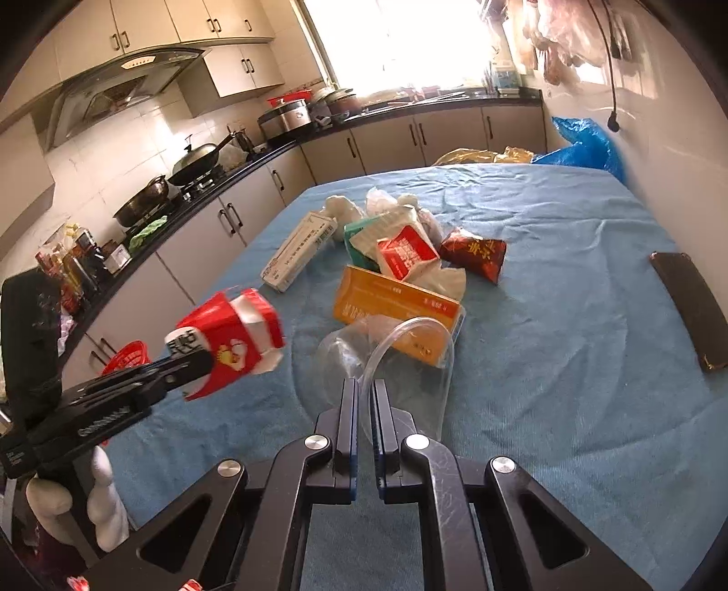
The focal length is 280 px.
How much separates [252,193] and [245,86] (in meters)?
0.932

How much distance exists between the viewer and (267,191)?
1288 mm

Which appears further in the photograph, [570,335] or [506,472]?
[570,335]

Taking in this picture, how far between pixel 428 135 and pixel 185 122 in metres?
1.492

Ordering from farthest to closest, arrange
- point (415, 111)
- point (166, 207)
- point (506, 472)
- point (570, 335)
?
point (415, 111) > point (166, 207) > point (570, 335) > point (506, 472)

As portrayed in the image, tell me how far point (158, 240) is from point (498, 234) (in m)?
1.026

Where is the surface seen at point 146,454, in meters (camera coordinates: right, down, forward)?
(-0.223, 0.149, 0.201)

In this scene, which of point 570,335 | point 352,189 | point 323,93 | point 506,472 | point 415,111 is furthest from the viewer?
point 323,93

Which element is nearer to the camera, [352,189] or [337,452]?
[337,452]

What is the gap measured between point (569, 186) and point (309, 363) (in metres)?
0.473

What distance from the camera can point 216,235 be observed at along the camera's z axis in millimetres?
1031

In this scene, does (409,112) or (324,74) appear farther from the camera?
(324,74)

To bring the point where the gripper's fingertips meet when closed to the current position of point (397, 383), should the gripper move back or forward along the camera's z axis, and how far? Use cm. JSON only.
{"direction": "forward", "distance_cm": 6.7}

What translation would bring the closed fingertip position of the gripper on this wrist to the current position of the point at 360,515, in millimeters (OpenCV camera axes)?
(0, 84, 5)

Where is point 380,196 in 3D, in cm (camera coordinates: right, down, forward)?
(2.5, -13.1, 29.2)

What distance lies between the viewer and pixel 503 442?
5.54 inches

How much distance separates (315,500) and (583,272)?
0.945 feet

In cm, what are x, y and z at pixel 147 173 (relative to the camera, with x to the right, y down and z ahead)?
(-117.1, -77.5, 106.9)

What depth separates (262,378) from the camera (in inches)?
9.36

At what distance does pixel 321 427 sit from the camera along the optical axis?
0.090m

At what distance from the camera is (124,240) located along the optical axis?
0.906 metres

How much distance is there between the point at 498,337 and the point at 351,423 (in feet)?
0.505

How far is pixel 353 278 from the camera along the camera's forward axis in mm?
230

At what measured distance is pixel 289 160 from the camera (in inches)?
55.29

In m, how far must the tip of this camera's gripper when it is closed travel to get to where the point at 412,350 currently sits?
0.066

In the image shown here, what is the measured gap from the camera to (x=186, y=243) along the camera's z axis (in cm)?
90.2

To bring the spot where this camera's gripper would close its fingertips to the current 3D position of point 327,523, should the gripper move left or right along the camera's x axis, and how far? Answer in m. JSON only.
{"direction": "left", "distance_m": 0.020}
